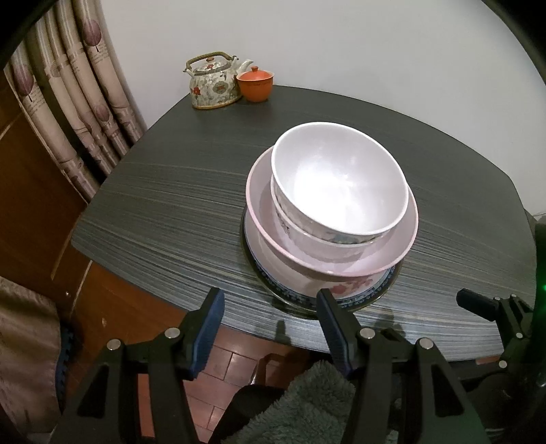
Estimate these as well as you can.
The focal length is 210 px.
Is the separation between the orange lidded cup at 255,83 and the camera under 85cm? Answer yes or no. yes
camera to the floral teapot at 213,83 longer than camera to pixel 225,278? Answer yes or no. yes
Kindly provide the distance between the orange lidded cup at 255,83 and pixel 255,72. 4.0cm
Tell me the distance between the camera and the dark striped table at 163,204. 25.0cm
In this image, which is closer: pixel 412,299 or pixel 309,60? pixel 412,299
